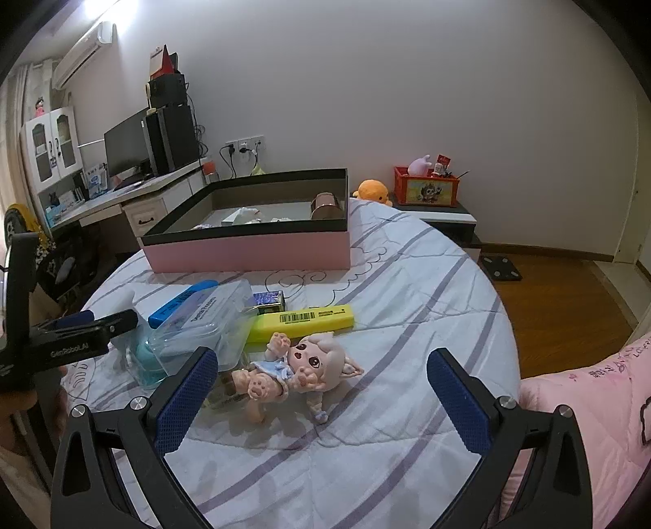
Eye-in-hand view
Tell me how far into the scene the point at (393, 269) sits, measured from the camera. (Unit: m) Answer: 0.259 m
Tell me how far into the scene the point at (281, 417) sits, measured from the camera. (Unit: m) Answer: 0.144 m
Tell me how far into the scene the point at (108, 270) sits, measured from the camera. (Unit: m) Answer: 1.698 m
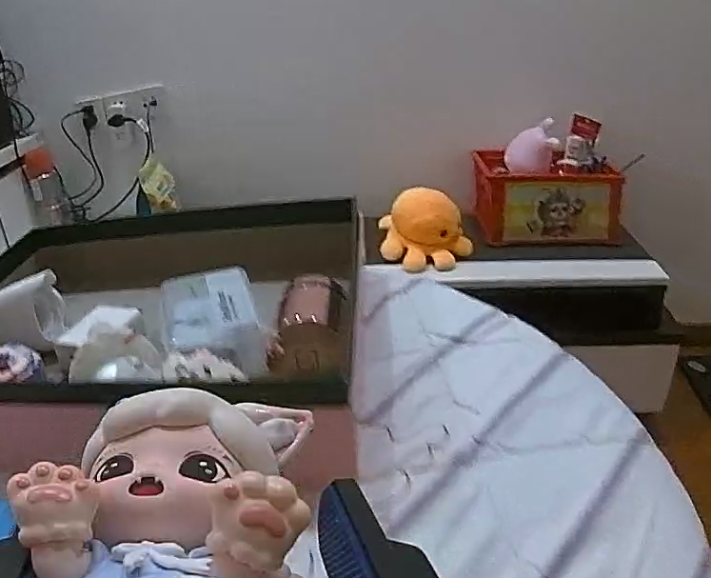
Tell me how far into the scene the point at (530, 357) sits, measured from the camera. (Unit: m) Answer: 0.332 m
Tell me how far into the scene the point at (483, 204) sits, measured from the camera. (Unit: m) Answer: 1.309 m
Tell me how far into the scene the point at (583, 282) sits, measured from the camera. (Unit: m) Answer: 1.109 m
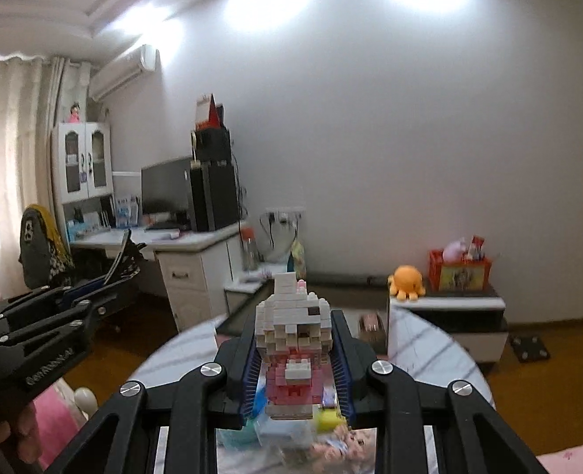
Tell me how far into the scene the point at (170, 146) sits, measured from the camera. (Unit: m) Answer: 1.799 m
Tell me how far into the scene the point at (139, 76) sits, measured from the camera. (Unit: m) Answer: 1.725 m
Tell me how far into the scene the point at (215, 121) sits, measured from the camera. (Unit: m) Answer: 1.408 m
